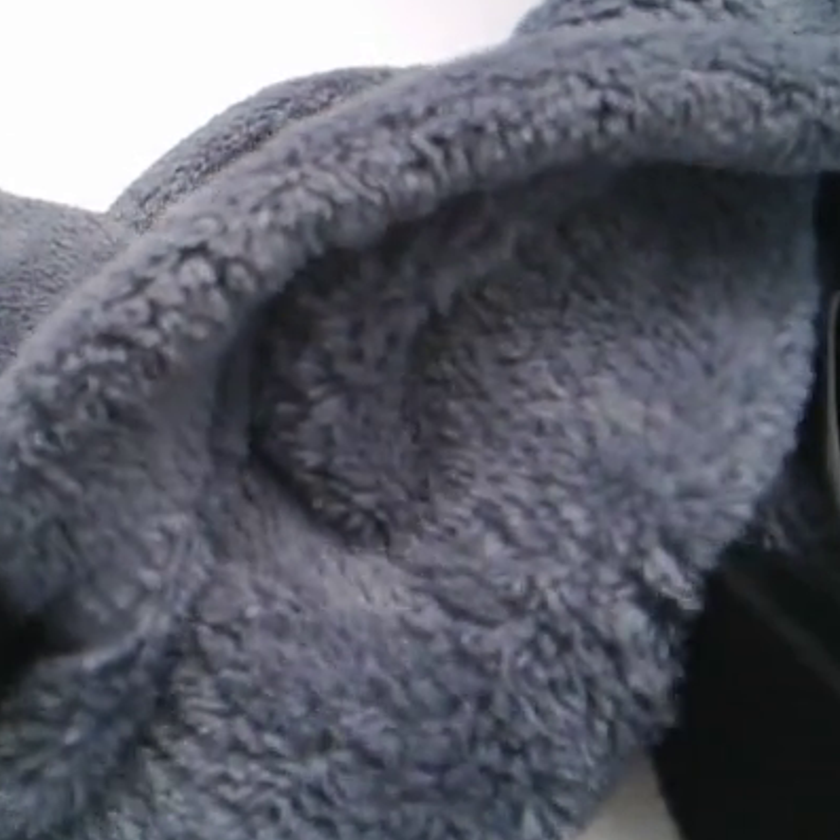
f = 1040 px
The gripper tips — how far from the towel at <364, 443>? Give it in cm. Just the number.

3.3

